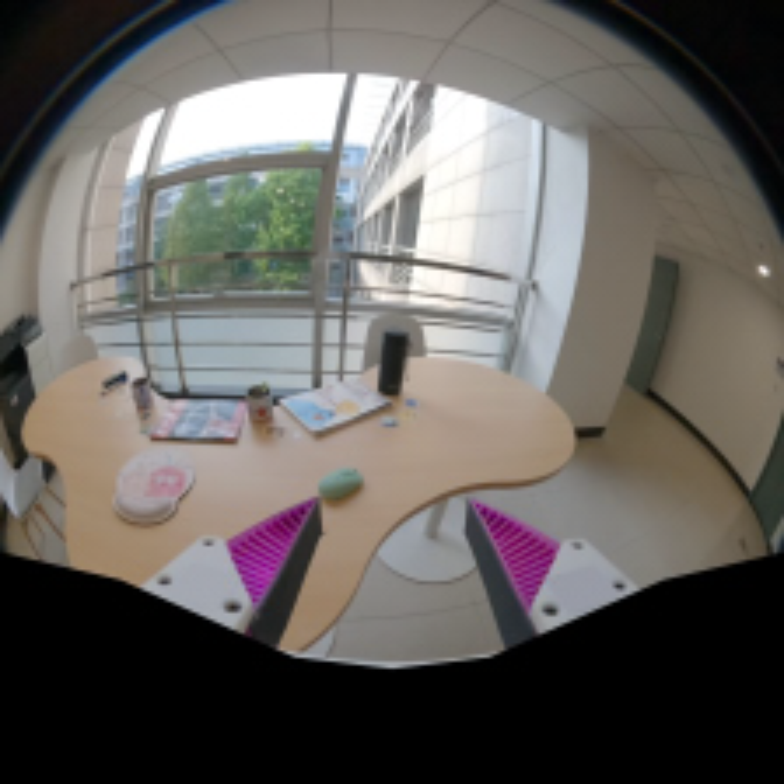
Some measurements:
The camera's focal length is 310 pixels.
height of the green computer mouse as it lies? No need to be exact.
0.03 meters
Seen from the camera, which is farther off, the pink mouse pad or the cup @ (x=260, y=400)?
The cup
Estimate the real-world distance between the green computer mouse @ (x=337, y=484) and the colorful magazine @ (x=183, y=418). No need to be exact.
0.52 meters
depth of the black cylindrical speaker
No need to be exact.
0.95 meters
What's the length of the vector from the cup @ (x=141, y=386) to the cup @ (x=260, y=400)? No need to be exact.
0.44 meters
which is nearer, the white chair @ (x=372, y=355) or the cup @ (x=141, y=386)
The cup
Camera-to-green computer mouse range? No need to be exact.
0.59 meters
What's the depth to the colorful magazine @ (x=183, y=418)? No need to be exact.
0.73 meters
